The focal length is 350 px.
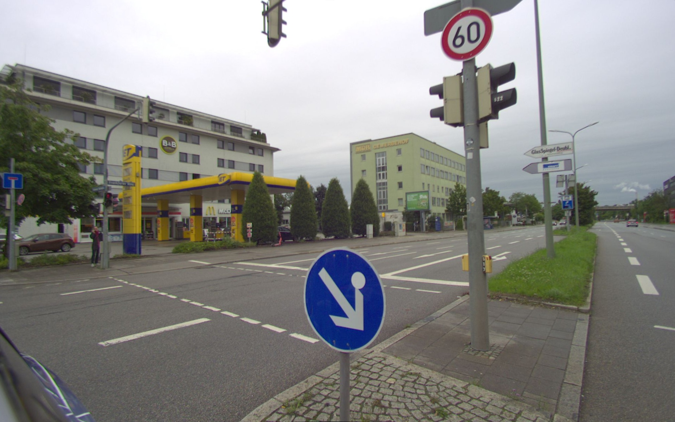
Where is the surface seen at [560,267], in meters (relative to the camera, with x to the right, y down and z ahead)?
(5.78, 1.41, 8.87)

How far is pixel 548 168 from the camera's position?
10.0 metres

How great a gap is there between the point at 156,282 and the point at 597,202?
75.8 m

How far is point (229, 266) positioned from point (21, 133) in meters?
10.2

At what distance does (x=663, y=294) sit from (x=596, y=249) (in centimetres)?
886

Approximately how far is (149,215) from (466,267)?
43349 mm

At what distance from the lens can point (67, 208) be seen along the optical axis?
1641 cm

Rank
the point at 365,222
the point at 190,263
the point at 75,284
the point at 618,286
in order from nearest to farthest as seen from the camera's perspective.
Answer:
the point at 618,286
the point at 75,284
the point at 190,263
the point at 365,222

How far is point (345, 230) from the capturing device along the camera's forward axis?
3324 centimetres

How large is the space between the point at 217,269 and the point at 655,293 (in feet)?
43.7

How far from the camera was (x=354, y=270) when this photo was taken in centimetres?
1210

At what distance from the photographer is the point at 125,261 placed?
56.9 ft

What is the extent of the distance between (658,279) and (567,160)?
3.63 meters

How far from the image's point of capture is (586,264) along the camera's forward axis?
9.20m

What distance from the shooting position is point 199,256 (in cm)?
1955

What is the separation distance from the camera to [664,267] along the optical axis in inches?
430

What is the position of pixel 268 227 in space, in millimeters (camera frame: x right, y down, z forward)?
(-4592, 1195, 25309)

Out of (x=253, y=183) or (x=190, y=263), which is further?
(x=253, y=183)

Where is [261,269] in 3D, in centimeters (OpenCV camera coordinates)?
(-272, 223, 1338)

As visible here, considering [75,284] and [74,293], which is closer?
[74,293]

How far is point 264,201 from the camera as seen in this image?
1009 inches

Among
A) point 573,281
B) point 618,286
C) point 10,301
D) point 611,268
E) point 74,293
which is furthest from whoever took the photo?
point 611,268

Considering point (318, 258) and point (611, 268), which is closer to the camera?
point (611, 268)
